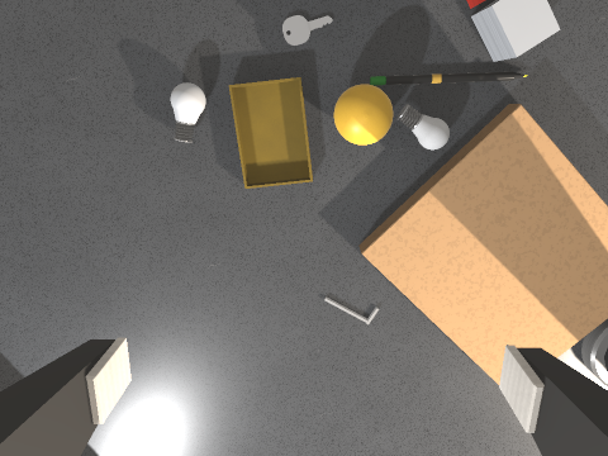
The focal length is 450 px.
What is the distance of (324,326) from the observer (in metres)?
0.478

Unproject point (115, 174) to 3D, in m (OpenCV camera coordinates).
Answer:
(-0.179, -0.051, 0.439)

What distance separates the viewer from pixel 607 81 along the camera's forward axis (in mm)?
402

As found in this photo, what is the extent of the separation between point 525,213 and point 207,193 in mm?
301

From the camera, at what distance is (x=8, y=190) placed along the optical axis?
17.59 inches

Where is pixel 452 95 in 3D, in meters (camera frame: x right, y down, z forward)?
(0.136, -0.121, 0.410)

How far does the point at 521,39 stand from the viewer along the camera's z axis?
34.9 centimetres

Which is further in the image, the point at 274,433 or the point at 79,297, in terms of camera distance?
the point at 274,433

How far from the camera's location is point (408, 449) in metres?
0.519

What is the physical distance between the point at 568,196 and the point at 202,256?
354mm

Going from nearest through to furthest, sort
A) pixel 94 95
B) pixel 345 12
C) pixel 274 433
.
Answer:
pixel 345 12, pixel 94 95, pixel 274 433

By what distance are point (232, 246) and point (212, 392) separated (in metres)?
0.172

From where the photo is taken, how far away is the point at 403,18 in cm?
39.3

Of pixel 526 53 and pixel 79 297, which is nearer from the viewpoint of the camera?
pixel 526 53

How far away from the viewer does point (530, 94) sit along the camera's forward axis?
0.407 meters

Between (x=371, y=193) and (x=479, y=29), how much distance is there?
17.1 cm

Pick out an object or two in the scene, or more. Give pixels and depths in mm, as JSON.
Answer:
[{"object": "bulb", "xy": [424, 128], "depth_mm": 395}, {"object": "pen", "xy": [445, 77], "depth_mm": 398}, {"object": "tray", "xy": [271, 132], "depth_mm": 421}, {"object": "block", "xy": [514, 27], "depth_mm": 347}, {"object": "ball", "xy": [364, 114], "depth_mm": 367}, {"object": "hex key", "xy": [352, 313], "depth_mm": 469}]

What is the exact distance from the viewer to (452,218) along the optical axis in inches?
16.33
